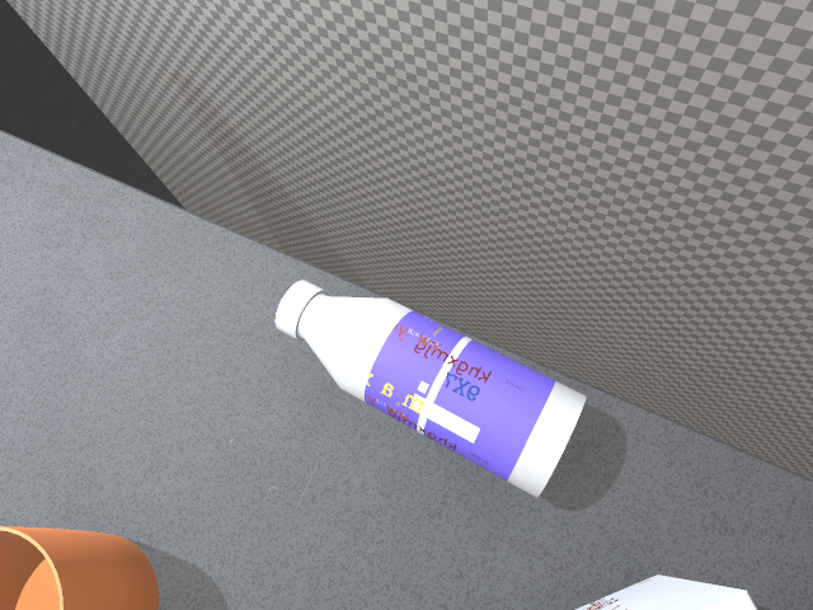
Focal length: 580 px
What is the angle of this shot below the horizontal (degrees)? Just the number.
67
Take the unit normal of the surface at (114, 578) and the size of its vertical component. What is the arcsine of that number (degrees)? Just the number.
1
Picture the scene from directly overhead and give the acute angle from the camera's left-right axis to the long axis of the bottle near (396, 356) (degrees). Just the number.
30
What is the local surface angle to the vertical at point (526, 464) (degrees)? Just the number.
46
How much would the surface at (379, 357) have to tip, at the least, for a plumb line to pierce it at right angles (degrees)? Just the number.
18
